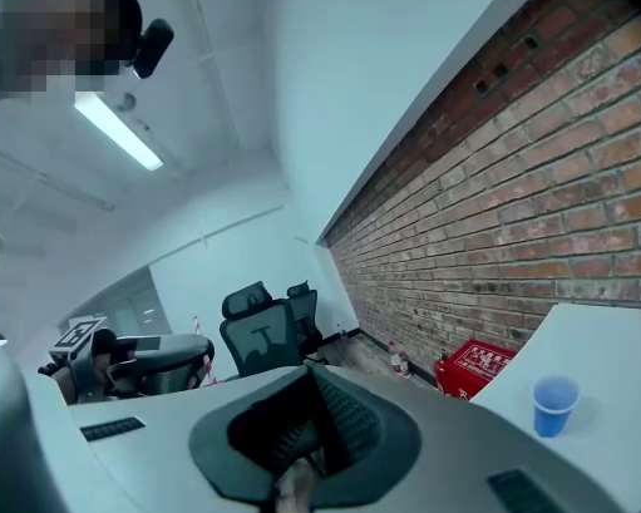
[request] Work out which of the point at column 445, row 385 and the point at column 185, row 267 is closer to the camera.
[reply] The point at column 445, row 385.
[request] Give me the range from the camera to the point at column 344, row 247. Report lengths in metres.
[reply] Somewhere near 2.16 meters.
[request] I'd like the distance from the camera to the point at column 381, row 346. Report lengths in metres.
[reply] 2.08 meters.
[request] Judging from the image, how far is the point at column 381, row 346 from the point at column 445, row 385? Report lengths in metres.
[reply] Close to 1.39 meters.
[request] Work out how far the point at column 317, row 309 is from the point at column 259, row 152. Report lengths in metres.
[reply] 2.77 meters
